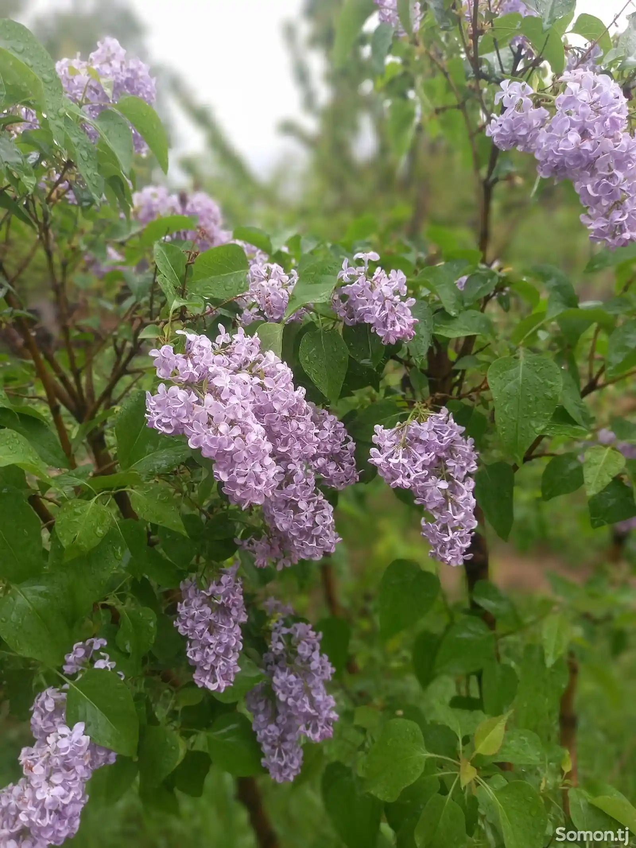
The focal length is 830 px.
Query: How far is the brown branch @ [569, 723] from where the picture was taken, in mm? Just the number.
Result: 932
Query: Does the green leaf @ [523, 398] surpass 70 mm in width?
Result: No.
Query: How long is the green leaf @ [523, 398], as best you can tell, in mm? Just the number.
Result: 75
